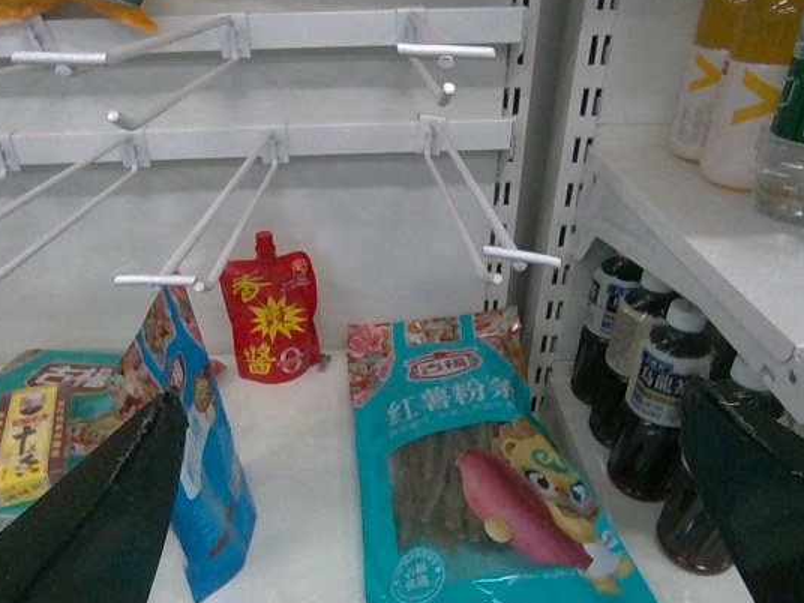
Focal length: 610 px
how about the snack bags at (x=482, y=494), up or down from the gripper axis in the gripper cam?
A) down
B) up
A)
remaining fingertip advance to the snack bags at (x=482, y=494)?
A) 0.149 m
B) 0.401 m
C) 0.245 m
C)
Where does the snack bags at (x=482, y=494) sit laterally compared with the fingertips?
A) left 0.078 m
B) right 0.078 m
B)
